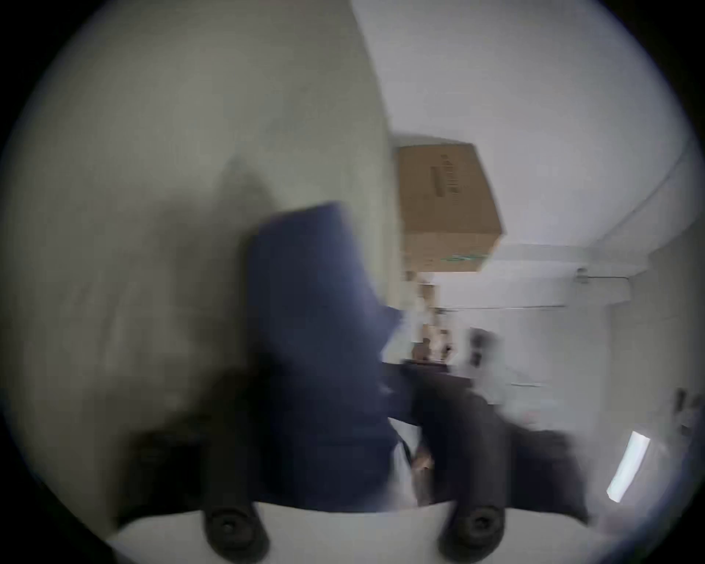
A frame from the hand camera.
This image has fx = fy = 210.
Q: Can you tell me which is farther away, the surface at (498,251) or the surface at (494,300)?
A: surface at (494,300)
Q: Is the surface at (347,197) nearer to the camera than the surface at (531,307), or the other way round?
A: surface at (347,197)
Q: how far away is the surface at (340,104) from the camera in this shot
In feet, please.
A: 0.7
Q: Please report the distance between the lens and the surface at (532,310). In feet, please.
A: 8.8
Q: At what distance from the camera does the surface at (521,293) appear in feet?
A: 8.8
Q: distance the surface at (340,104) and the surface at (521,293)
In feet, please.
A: 12.2
